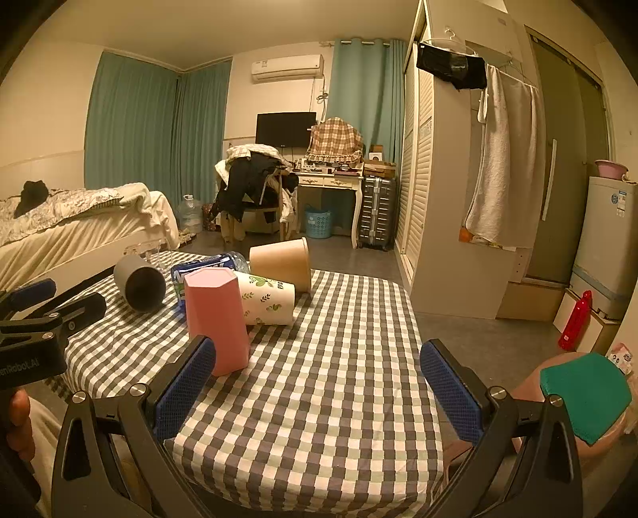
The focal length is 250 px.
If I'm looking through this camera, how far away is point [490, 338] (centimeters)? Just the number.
104.9
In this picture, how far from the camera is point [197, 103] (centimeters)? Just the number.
265.2
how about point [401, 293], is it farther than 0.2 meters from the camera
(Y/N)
Y.
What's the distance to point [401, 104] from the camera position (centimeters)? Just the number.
213.9
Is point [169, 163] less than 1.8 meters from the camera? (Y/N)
N.
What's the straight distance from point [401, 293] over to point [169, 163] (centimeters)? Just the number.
387.9
